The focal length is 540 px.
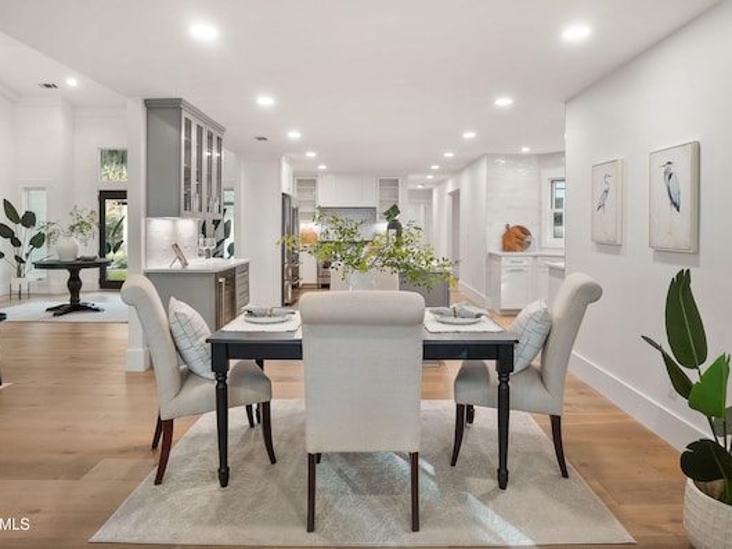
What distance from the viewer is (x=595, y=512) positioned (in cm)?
239

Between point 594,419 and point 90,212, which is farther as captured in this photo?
point 90,212

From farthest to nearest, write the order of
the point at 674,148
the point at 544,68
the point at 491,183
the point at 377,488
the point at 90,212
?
the point at 90,212 → the point at 491,183 → the point at 544,68 → the point at 674,148 → the point at 377,488

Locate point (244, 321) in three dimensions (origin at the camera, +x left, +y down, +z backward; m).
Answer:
(0.67, 0.26, -2.98)

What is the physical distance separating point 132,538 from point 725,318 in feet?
9.78

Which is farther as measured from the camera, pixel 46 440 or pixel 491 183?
pixel 491 183

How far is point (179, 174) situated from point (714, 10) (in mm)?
4106

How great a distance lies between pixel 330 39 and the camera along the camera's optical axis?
3.38 m

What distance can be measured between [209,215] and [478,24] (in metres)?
3.56

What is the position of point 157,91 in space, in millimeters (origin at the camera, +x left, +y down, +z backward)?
(1775, -1552, -4614)

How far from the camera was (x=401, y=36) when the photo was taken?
331 centimetres

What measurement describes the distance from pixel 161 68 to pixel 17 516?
9.95 feet

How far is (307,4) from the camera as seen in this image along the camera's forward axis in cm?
289

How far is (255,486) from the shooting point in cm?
266

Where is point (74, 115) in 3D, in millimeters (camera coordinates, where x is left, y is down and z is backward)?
(5641, -3075, -10505)

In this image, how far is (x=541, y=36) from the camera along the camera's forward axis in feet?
10.8

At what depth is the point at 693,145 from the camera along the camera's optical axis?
3009mm

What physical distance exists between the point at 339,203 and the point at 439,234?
366cm

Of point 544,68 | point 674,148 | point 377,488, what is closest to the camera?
point 377,488

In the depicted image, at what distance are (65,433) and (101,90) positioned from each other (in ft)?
26.3

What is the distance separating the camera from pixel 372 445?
228 centimetres

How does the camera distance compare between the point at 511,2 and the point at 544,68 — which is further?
the point at 544,68

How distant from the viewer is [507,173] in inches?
323
